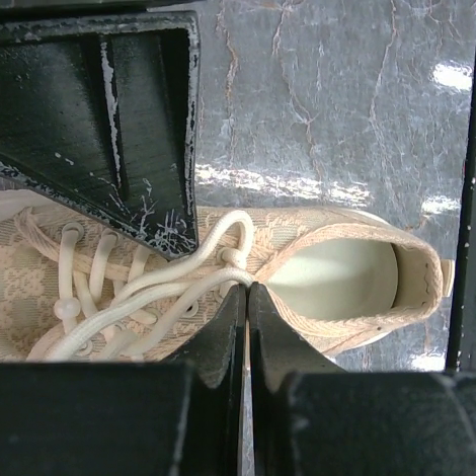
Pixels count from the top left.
camera to the shoe distance pls
Use centimetres.
Roughly 16.2 centimeters.
Need the left-right offset of the shoe wrt the fingertips. Use centimetres.
I'd say 9.9 centimeters left.
